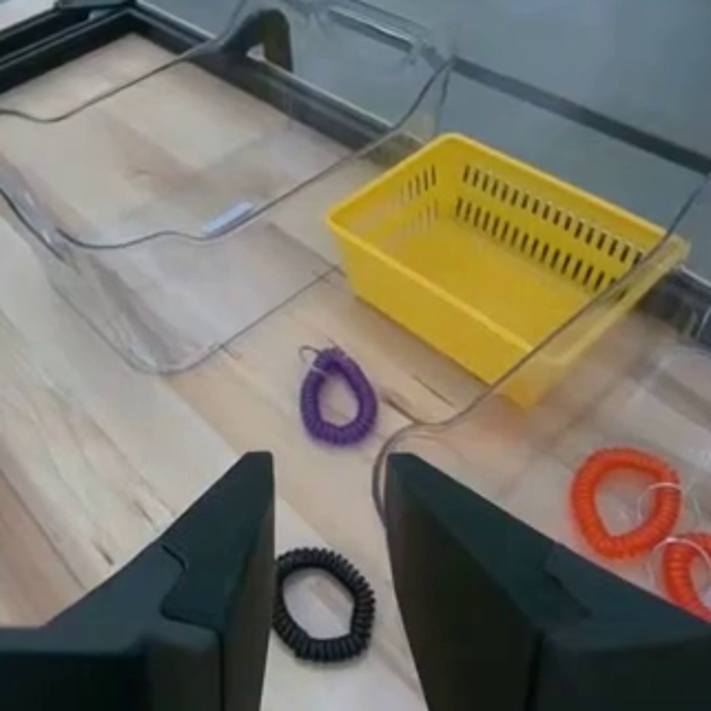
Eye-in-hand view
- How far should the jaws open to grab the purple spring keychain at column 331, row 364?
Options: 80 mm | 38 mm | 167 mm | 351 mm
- 38 mm
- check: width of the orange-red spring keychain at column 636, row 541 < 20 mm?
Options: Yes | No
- No
